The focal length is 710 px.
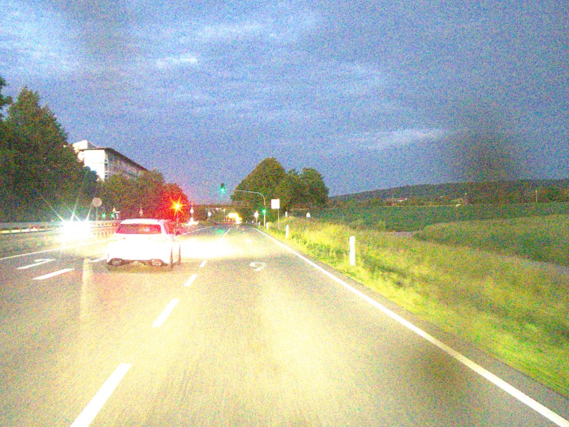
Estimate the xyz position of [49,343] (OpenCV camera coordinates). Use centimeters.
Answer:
(-284, 149, 849)

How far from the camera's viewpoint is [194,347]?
8.38m

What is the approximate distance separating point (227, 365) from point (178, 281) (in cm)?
986

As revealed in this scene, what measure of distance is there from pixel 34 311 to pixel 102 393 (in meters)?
5.64

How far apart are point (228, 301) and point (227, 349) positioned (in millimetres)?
4671

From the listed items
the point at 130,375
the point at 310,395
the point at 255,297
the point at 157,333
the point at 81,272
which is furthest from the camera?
the point at 81,272

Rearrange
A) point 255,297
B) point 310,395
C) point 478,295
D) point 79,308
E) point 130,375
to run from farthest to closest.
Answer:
point 478,295 > point 255,297 > point 79,308 > point 130,375 > point 310,395

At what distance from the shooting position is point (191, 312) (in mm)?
11439

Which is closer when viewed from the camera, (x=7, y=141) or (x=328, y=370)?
(x=328, y=370)

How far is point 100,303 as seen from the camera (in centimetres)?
1238

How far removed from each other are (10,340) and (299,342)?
3549 millimetres

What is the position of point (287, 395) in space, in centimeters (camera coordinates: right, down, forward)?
(2, 149, 611)

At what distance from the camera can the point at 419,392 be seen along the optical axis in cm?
646

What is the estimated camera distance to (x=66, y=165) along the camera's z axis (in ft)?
240

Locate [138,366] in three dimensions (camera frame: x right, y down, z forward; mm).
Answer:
(-1510, 1506, 7321)

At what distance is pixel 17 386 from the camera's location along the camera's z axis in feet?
20.7

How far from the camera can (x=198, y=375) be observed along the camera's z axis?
7.06 m

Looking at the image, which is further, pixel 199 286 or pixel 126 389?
pixel 199 286

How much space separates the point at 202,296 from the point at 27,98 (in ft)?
212

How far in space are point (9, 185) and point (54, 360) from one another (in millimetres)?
60163

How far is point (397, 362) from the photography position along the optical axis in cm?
782

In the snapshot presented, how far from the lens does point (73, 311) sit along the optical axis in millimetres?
11404
